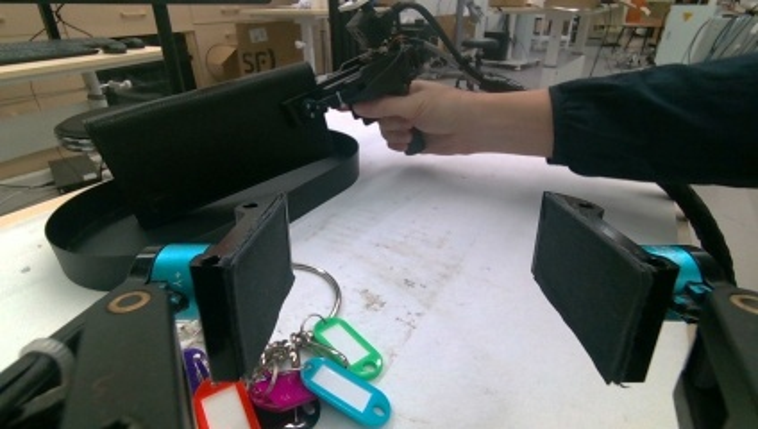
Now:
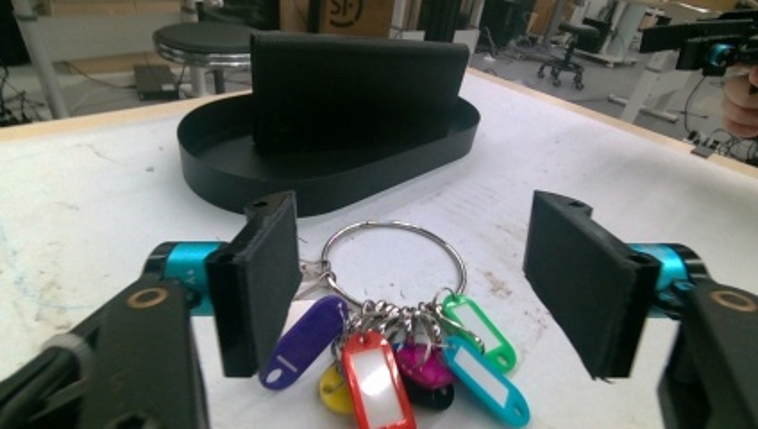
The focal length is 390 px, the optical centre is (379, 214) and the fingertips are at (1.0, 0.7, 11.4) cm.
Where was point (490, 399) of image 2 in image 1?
[348, 407]
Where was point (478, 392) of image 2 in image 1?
[335, 404]
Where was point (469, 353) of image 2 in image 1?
[331, 369]
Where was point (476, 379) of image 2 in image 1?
[334, 392]
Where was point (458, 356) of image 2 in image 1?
[318, 375]
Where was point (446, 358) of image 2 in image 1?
[303, 379]
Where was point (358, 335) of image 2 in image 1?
[210, 380]
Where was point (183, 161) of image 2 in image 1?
[57, 255]
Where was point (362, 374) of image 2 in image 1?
[213, 415]
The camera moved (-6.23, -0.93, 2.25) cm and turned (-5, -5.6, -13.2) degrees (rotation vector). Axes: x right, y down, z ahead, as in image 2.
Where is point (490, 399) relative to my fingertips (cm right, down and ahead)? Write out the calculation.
Same point in image 1: (348, 407)
Lens distortion: small
Corrected for the turn = (348, 407) rotated by (5, 5.6, 13.2) degrees = (349, 358)
Shift in x = 349 − 490 = -141 px
Pixels from centre = 349 − 379 = -30 px
Depth = (focal length × move right − pixels from centre × move ahead) / shift = (390 × (-6.23) − (-30) × 2.25) / (-141) = (-2429.7 − (-67.5)) / (-141) = -2362.2 / (-141) = 16.8 cm
Right of the camera = (x − centre x) × depth / focal length = (490 − 379) × 16.8 / 390 = 4.8 cm
Down from the camera = (y − centre y) × depth / focal length = (399 − 214) × 16.8 / 390 = 8.0 cm
Offset = (right, down, depth) − fingertips = (4.8, 8.0, 16.8) − (1.0, 0.7, 11.4) = (3.8, 7.3, 5.4) cm
Between the fingers? no
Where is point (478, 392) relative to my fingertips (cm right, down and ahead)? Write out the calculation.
Same point in image 1: (335, 404)
Lens distortion: small
Corrected for the turn = (335, 404) rotated by (5, 5.6, 13.2) degrees = (338, 352)
Shift in x = 338 − 478 = -140 px
Pixels from centre = 338 − 379 = -41 px
Depth = (focal length × move right − pixels from centre × move ahead) / shift = (390 × (-6.23) − (-41) × 2.25) / (-140) = (-2429.7 − (-92.25)) / (-140) = -2337.45 / (-140) = 16.7 cm
Right of the camera = (x − centre x) × depth / focal length = (478 − 379) × 16.7 / 390 = 4.2 cm
Down from the camera = (y − centre y) × depth / focal length = (392 − 214) × 16.7 / 390 = 7.6 cm
Offset = (right, down, depth) − fingertips = (4.2, 7.6, 16.7) − (1.0, 0.7, 11.4) = (3.2, 6.9, 5.3) cm
Between the fingers? no
